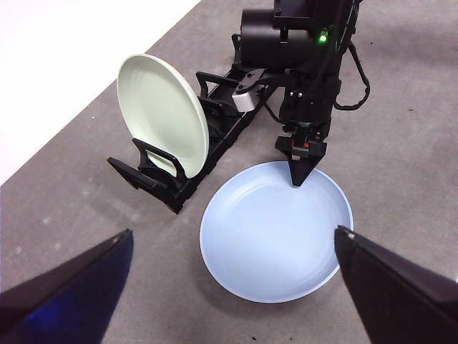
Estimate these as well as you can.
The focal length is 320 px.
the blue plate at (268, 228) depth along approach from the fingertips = 0.277 m
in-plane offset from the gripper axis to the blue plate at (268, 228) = right by 0.046 m / down by 0.158 m
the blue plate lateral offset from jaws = right by 0.046 m
